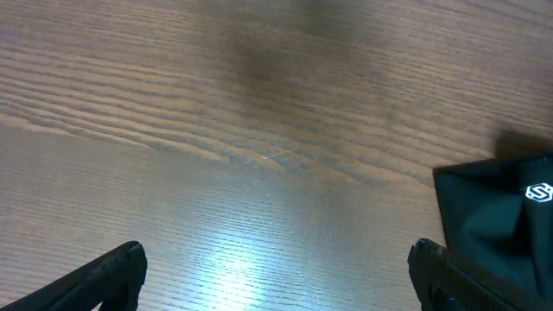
From this vantage point, how far off is point (530,218) (cm)? Round it. Say it as you would aloud.
twenty-four centimetres
Compute the depth of point (178,178) in camera coordinates. Use cm. Round it. Say it as you would aloud.
twenty-eight centimetres
Looking at this photo, what's the depth of point (378,193) (cm)? Round it. Say it as you would aloud.
twenty-nine centimetres
How far does point (479,183) lie from the point of view of this shot (cm)? Round it. Say it as you would aloud.
twenty-seven centimetres
How far from the camera would you say point (270,250) is (cm)? Round it. Say it as you would aloud.
twenty-eight centimetres
Point (44,269): more than 20 centimetres from the lens or not? Write 1 for yes and 0 for no.
1
